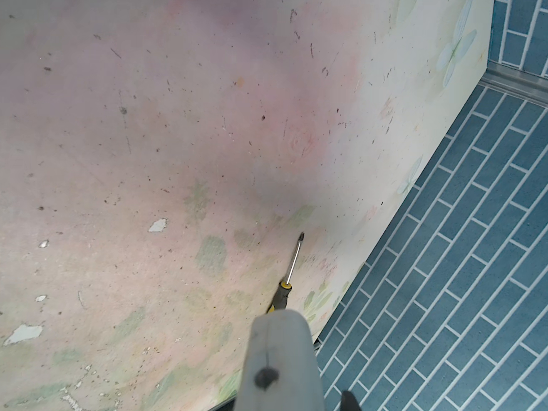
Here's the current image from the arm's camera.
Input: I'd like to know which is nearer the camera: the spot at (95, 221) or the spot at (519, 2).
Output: spot at (95, 221)
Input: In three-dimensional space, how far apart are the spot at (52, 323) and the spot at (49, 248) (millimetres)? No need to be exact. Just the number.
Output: 55
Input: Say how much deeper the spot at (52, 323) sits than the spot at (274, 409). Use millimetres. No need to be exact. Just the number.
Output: 126
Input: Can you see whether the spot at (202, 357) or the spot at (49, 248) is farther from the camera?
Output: spot at (202, 357)
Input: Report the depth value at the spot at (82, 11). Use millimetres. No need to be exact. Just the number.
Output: 136
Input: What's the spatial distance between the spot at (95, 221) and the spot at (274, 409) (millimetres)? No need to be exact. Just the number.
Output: 159
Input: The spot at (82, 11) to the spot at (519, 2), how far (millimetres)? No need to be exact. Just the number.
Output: 593
